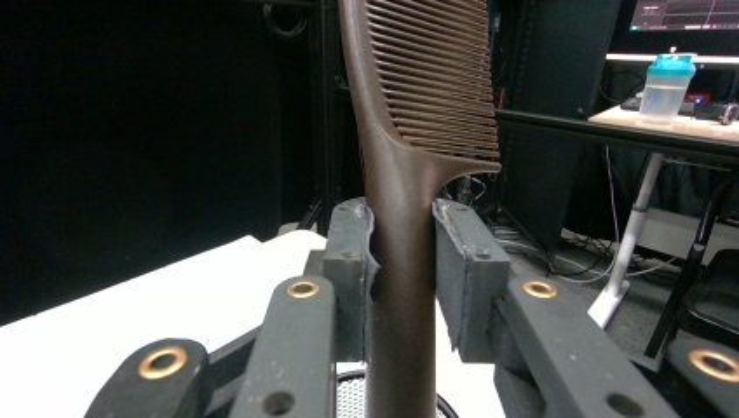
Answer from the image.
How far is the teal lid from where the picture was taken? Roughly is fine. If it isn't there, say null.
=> Approx. 0.86 m
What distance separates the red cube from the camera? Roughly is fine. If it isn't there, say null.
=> null
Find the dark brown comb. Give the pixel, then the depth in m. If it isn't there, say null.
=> (419, 114), 0.11 m
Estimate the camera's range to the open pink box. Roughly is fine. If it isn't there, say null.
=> null
